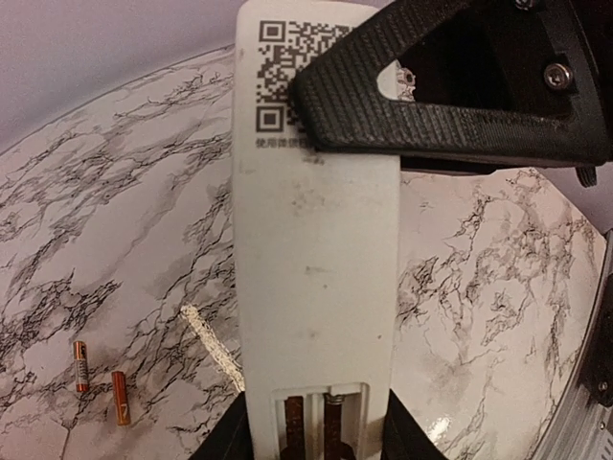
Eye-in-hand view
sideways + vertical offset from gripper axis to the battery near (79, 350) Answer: left 19.4 cm, down 8.4 cm
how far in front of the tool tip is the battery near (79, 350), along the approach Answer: 8.8 cm
